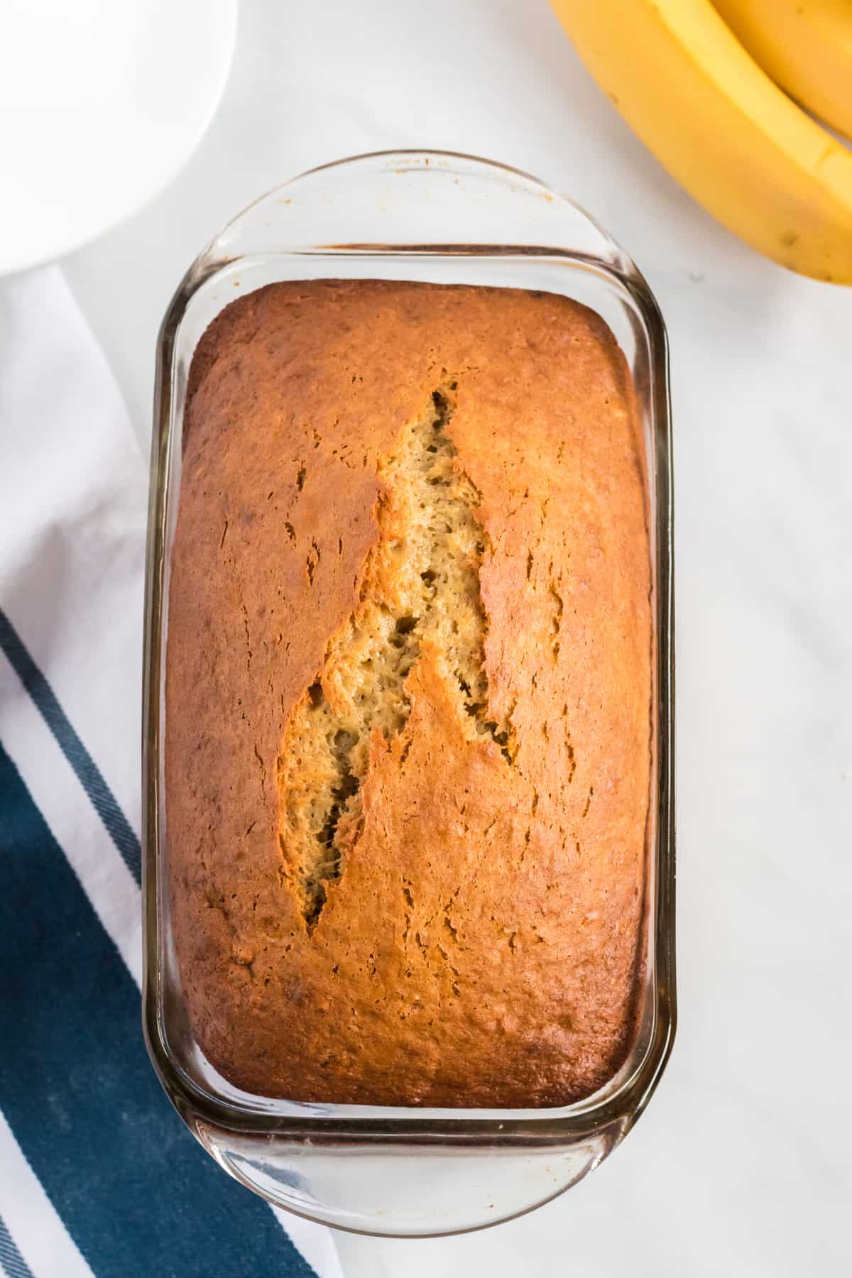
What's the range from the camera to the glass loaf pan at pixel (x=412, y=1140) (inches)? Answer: 17.3 in from the camera.
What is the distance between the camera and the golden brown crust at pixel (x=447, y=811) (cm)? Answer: Roughly 42.6 cm from the viewpoint.
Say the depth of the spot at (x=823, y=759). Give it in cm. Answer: I'd estimate 50.4 cm.
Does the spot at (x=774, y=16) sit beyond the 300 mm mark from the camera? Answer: Yes
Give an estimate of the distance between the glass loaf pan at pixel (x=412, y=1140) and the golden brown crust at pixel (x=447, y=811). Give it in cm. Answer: 8.5 cm
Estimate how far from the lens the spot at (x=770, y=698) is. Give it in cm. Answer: I'd estimate 50.5 cm.
